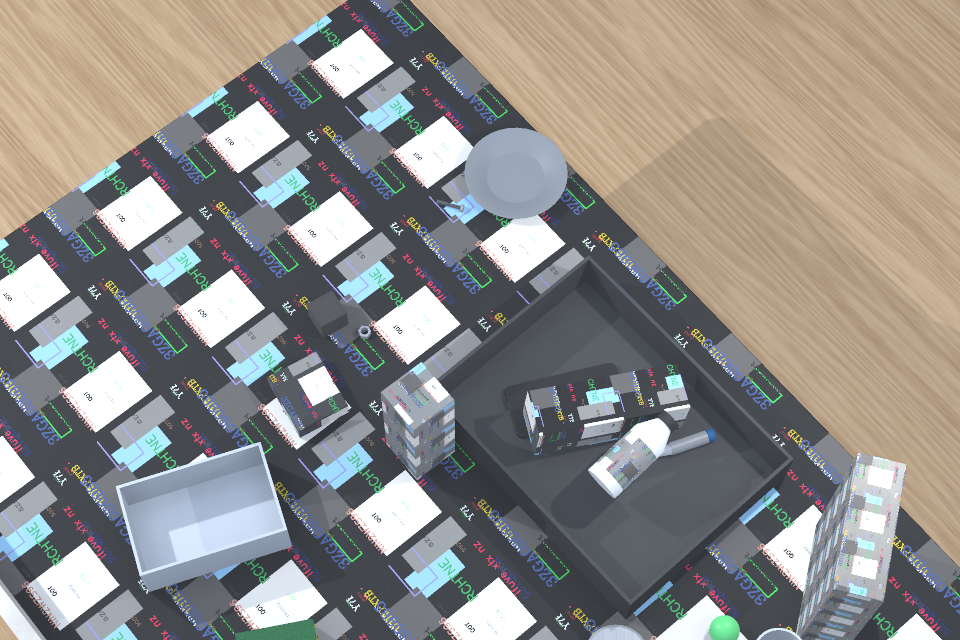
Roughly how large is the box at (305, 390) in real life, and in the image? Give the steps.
Real size ≈ 9.8 cm
Opposite edges: (291, 364), (324, 423)
Apparent size = √((324 - 291)² + (423 - 364)²) = 68 px
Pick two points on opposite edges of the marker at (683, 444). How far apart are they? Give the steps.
Real size ≈ 7.3 cm
Opposite edges: (664, 451), (714, 434)
Apparent size = √((714 - 664)² + (451 - 434)²) = 53 px
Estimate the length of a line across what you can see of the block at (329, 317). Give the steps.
Real size ≈ 5.2 cm
Opposite edges: (319, 298), (336, 330)
Apparent size = √((336 - 319)² + (330 - 298)²) = 36 px
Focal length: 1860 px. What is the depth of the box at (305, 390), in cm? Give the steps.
Distance = focal length · real size / apparent size = 1860 · 9.8 / 68 = 268.1 cm
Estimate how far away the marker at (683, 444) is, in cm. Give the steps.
Distance = focal length · real size / apparent size = 1860 · 7.3 / 53 = 256.2 cm
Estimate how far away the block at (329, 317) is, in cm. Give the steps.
Distance = focal length · real size / apparent size = 1860 · 5.2 / 36 = 268.7 cm
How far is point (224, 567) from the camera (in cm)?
248.4
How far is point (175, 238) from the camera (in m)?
2.682
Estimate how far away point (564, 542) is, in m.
2.457
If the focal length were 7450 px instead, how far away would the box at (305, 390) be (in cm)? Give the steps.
Distance = focal length · real size / apparent size = 7450 · 9.8 / 68 = 1073.7 cm
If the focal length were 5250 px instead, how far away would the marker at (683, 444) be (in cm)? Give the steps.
Distance = focal length · real size / apparent size = 5250 · 7.3 / 53 = 723.1 cm
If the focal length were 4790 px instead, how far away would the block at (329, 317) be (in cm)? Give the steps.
Distance = focal length · real size / apparent size = 4790 · 5.2 / 36 = 691.9 cm
